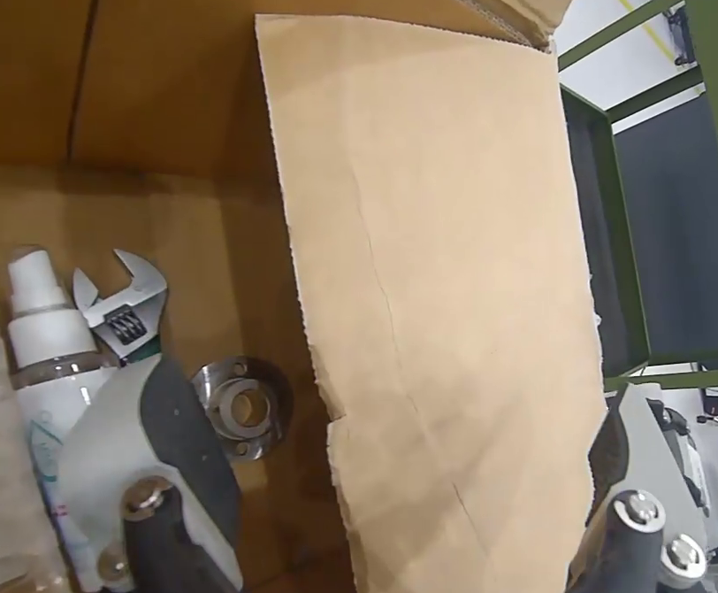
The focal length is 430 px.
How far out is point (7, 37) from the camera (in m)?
0.137

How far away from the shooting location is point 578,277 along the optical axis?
182 mm

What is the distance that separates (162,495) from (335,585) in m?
0.186

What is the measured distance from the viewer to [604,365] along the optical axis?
94.0cm

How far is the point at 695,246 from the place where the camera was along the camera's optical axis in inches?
41.76

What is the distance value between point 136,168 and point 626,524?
9.85 inches

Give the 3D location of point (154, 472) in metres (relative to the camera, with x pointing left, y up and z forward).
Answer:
(0.037, -0.032, 0.076)

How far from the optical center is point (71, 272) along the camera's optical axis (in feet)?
0.668

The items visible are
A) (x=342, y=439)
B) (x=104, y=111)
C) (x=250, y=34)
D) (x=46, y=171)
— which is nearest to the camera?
(x=342, y=439)

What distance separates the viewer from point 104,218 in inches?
8.56

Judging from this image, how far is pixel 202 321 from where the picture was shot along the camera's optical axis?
9.13 inches

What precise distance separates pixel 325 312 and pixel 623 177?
142.6 cm

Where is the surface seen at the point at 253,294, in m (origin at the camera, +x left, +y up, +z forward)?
(0.060, 0.001, 0.252)

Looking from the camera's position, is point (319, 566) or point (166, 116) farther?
point (319, 566)

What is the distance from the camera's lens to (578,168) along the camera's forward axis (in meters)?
1.013

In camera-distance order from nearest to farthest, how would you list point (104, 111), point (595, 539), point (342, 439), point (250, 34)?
point (595, 539)
point (342, 439)
point (250, 34)
point (104, 111)

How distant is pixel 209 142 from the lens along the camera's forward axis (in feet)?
0.713

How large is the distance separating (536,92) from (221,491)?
185mm

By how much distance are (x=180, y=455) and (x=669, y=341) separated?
1.262 metres

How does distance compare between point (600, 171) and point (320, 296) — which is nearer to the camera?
point (320, 296)

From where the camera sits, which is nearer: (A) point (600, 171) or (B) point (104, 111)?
(B) point (104, 111)

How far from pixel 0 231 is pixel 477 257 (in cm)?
19.9

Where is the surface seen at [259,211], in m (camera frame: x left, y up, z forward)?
(0.058, 0.049, 0.267)
